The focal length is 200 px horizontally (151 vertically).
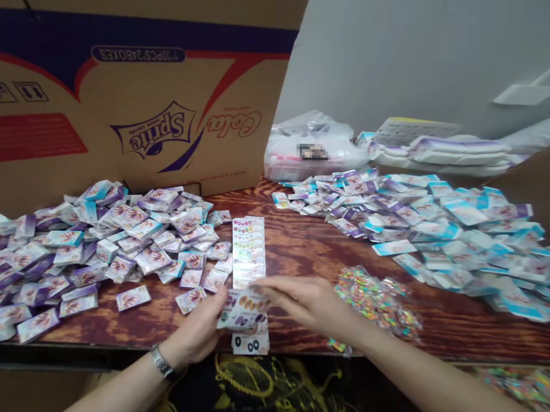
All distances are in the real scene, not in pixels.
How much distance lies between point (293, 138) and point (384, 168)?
335 mm

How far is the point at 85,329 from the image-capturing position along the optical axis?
0.891 feet

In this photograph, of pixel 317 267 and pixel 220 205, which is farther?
pixel 220 205

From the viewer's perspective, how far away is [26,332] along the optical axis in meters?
0.233

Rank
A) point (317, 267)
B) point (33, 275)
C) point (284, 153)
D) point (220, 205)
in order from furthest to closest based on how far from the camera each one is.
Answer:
point (284, 153) > point (220, 205) > point (317, 267) > point (33, 275)

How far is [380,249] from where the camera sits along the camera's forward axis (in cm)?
61.5

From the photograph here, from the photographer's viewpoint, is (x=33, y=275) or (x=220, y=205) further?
(x=220, y=205)

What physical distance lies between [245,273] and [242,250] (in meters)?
0.073

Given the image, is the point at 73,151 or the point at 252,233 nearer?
the point at 73,151

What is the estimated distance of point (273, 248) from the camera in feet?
1.740

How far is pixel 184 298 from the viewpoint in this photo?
1.113ft

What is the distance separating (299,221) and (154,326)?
1.632 ft

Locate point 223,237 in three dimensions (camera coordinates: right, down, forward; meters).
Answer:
(-0.144, 0.117, 0.521)

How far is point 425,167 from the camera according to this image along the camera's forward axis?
76.7cm

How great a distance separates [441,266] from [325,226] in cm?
27.2

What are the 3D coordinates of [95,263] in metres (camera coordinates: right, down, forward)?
(-0.373, 0.162, 0.325)

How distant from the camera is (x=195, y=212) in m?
0.463

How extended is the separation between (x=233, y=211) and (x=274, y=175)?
0.252 m

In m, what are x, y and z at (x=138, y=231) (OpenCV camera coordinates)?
(-0.269, 0.067, 0.334)

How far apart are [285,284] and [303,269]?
0.271 m

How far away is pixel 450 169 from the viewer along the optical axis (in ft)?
2.569

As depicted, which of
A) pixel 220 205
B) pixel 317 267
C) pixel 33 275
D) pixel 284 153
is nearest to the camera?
pixel 33 275

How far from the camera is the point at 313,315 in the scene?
230 mm
